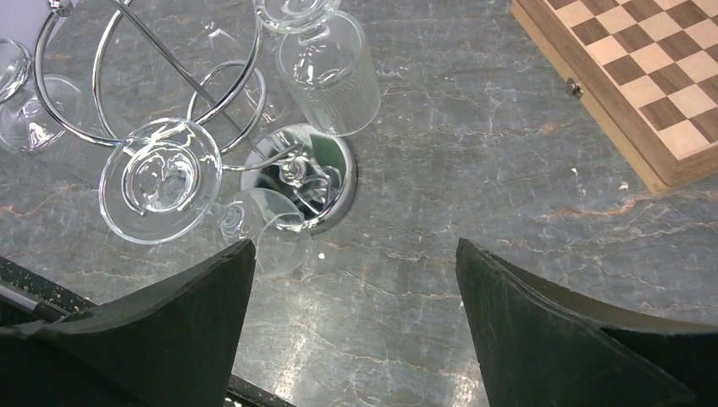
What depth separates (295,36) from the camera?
235mm

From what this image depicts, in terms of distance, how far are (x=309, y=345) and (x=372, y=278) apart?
0.095 metres

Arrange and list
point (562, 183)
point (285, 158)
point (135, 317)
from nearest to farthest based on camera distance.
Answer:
1. point (135, 317)
2. point (562, 183)
3. point (285, 158)

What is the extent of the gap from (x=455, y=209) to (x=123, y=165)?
0.310 metres

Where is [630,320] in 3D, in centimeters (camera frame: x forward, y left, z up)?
(6.9, -5.2, -2.2)

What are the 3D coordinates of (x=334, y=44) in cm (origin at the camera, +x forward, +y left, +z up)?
(24.2, 1.5, 10.6)

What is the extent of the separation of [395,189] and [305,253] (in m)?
0.126

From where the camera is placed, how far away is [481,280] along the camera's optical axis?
11.9cm

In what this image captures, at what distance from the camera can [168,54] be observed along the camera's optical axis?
0.815 ft

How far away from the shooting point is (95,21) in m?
0.644

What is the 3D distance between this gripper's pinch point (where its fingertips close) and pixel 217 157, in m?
0.093

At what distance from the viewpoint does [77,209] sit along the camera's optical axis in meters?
0.508

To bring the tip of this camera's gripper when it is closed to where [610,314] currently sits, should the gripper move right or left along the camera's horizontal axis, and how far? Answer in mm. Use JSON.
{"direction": "right", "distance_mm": 54}

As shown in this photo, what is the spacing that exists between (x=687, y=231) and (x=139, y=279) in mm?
599

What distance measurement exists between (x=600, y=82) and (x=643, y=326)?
0.416 metres

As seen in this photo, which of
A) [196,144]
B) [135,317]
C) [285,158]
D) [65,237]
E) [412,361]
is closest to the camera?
[135,317]

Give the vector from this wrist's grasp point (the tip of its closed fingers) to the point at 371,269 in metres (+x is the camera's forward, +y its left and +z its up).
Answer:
(0.246, -0.016, -0.052)

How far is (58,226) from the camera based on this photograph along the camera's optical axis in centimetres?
50.4

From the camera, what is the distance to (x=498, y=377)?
4.13 inches

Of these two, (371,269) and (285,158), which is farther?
(285,158)

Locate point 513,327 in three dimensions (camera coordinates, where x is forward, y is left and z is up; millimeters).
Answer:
(94, -40, -32)

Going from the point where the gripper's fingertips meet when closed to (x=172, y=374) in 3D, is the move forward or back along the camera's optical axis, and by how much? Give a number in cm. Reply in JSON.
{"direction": "back", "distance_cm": 6.6}

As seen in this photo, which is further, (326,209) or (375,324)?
(326,209)

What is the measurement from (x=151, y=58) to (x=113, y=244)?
1.004ft

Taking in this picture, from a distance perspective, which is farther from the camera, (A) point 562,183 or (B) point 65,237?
(B) point 65,237

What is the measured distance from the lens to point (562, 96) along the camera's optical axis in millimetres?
417

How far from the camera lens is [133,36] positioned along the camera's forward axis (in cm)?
60.8
